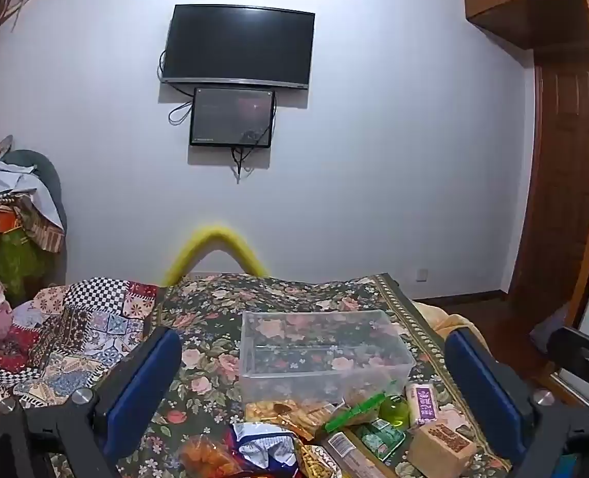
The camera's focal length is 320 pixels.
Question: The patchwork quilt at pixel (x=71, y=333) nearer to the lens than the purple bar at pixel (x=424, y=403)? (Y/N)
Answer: N.

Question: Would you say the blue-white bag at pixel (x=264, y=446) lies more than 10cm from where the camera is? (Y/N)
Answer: Y.

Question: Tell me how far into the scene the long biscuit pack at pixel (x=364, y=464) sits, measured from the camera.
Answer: Approximately 27.7cm.

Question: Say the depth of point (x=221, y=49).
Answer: Approximately 131.2cm.

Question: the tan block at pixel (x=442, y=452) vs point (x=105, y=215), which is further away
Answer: Point (x=105, y=215).

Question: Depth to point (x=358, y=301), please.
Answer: Approximately 79.4cm.

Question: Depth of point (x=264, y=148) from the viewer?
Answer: Approximately 155.4cm.

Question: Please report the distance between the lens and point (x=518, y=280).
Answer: Approximately 196.5cm.

